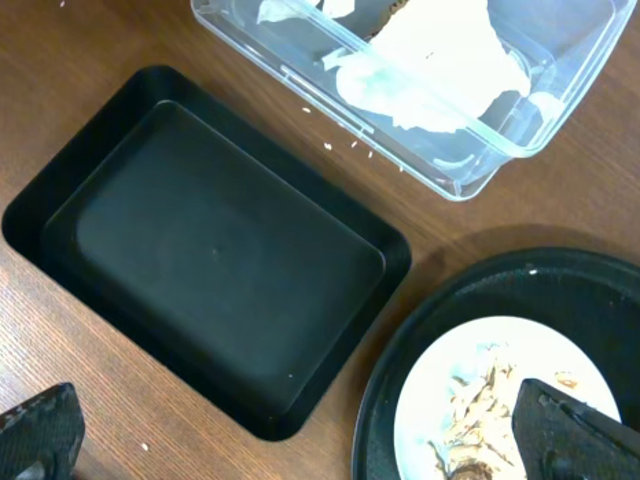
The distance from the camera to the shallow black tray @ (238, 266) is 0.374m.
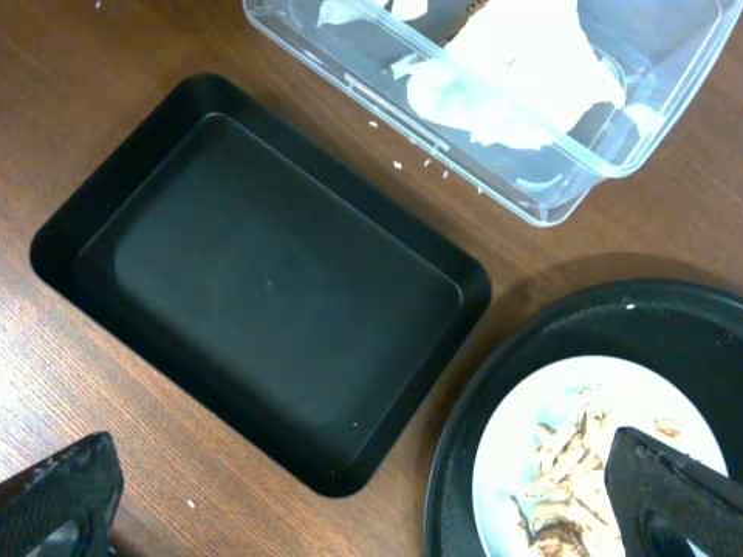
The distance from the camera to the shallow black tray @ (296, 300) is 0.374m.
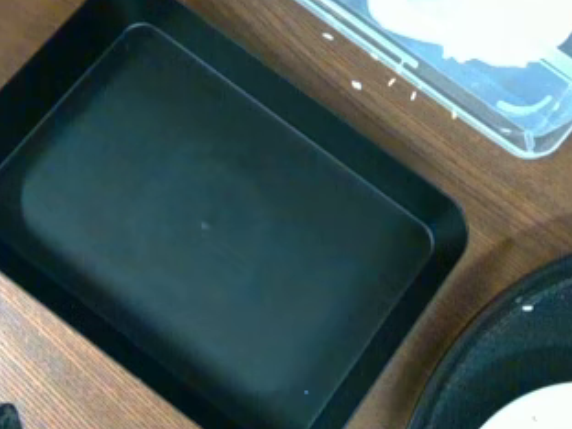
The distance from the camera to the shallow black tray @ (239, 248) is 0.374m.
